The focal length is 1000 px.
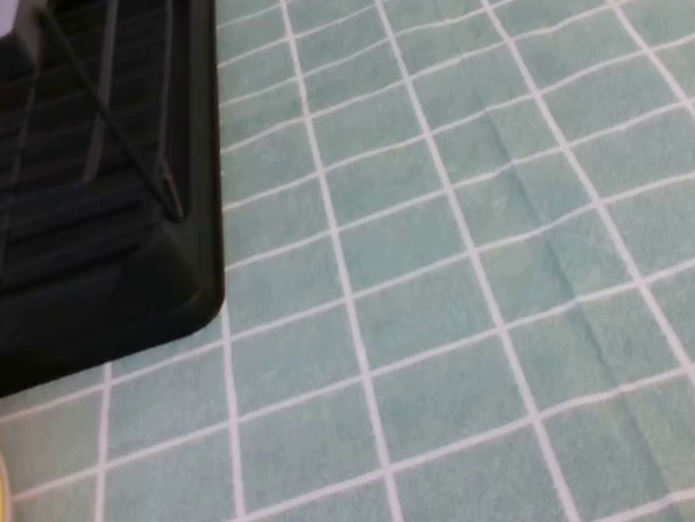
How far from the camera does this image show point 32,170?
0.484 meters

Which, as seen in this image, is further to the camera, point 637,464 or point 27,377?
point 27,377

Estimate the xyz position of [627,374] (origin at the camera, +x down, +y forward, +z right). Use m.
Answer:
(0.037, 0.329, 0.092)

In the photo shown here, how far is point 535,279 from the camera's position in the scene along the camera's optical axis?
368 millimetres

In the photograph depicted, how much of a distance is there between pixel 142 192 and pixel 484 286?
154 millimetres

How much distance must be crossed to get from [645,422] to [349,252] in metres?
0.141

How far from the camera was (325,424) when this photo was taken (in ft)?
1.154

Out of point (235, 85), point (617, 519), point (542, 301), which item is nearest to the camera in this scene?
point (617, 519)

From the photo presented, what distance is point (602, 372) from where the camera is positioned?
1.089 ft

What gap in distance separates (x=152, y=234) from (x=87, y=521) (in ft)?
0.343

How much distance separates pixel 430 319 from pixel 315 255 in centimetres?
6.4

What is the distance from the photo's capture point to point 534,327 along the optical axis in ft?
1.160

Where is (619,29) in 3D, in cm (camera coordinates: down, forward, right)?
(-10.5, 45.3, 12.2)

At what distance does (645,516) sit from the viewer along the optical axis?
29.5 cm

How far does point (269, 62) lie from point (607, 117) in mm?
189

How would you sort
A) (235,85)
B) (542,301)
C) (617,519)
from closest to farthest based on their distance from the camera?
(617,519), (542,301), (235,85)

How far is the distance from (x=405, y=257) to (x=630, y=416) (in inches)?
4.51

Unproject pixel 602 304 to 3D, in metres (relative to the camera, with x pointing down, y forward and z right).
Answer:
(0.015, 0.351, 0.089)

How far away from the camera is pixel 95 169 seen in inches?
16.73

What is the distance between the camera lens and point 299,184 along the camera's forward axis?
1.462ft

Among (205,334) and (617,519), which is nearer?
(617,519)

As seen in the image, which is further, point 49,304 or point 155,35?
point 155,35

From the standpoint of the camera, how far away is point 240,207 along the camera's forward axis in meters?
0.446
